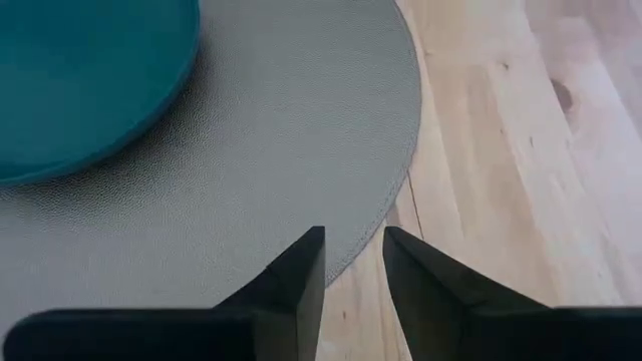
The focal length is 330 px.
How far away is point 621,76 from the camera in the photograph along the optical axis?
0.231 meters

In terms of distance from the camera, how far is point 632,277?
0.592 feet

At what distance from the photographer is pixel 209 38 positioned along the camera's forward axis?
0.236 metres

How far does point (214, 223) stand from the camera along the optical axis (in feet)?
0.614

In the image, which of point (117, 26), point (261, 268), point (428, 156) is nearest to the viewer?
point (261, 268)

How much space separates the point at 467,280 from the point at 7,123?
0.266 metres

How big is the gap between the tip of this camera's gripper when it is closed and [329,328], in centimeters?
8.3

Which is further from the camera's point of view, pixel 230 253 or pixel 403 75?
pixel 403 75

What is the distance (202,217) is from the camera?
0.188m

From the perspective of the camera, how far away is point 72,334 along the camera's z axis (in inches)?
1.34

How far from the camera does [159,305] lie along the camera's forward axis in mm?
171

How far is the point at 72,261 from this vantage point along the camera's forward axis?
0.585 ft

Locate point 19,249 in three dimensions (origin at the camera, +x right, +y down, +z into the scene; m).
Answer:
(-0.169, 0.038, 0.180)

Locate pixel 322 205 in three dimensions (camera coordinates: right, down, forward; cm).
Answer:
(0.1, 1.3, 19.2)

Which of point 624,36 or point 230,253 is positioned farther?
point 624,36

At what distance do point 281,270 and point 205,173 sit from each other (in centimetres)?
14.3

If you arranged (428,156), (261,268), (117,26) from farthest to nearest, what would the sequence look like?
(117,26) > (428,156) > (261,268)

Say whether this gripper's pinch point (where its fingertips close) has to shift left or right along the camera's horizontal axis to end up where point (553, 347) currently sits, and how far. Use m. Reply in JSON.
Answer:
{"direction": "right", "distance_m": 0.017}

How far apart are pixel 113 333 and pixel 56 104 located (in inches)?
9.30

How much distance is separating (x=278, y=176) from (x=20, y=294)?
0.495 ft

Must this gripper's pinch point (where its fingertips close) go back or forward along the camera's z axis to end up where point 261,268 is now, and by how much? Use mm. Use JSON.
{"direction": "forward", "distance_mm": 70}

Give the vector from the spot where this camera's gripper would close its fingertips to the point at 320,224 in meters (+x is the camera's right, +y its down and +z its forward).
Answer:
(-0.011, 0.006, 0.079)

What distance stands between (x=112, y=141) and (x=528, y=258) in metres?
0.240

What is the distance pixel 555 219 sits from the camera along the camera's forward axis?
7.55 inches

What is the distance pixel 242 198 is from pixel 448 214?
123 millimetres

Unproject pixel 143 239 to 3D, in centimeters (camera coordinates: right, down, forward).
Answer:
(-10.1, 3.2, 18.3)

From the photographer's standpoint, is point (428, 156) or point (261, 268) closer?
point (261, 268)
